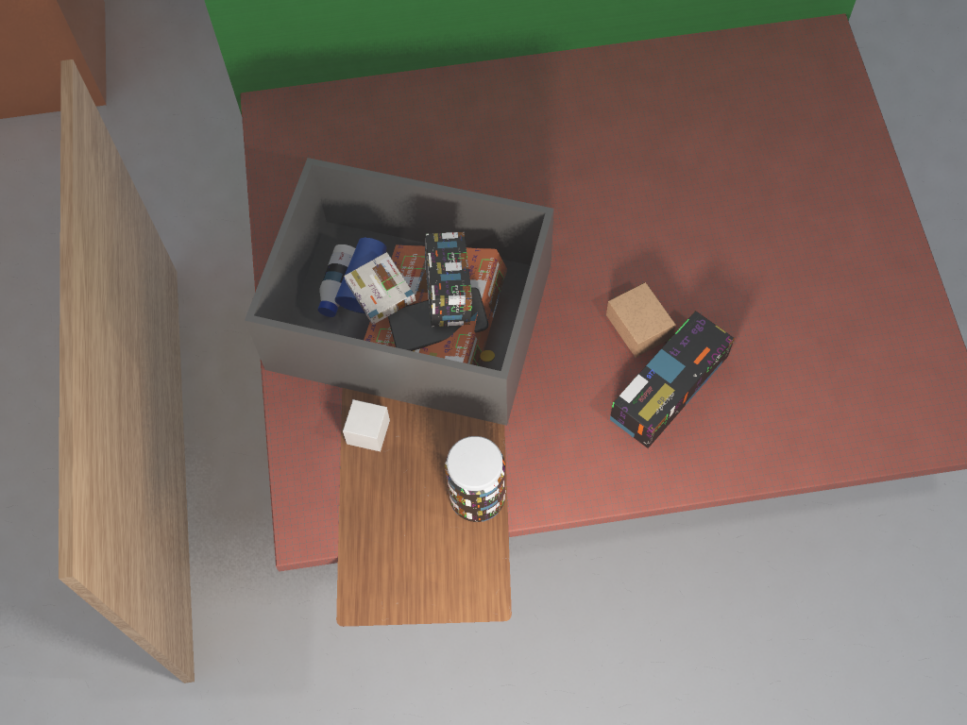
Operator: So how far away from us is pixel (242, 221) in this picture? Tell me briefly.
Robot: I'd say 9.2 feet.
Operator: Please verify whether the lens is less than 9 feet from the jar at (476, 479). Yes or no?
Robot: Yes
Operator: Estimate the camera's range to the box at (380, 288). Tell me briefly.
Robot: 6.2 feet or so.
Operator: Tell me the distance between the camera and pixel (1, 487). Tell me briefly.
Robot: Its depth is about 8.3 feet.
Operator: How far away does pixel (847, 249) sit from the point where this was shot? Tell me briefly.
Robot: It's roughly 6.7 feet from the lens.
Operator: How much distance lies between the box at (380, 288) and pixel (309, 124), point to point? Tell me briefly.
Robot: Somewhere around 1.5 feet.
